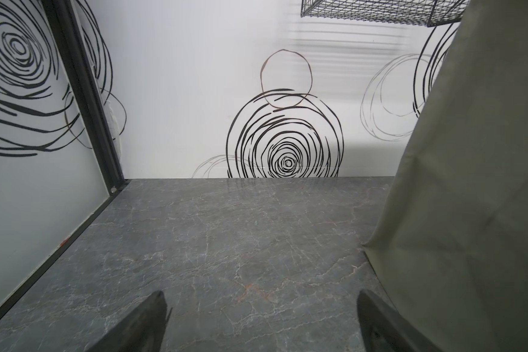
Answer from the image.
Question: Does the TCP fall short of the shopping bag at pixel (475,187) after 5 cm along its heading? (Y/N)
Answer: Y

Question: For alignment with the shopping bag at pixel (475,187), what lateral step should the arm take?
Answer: My estimate is 17.5 cm right.

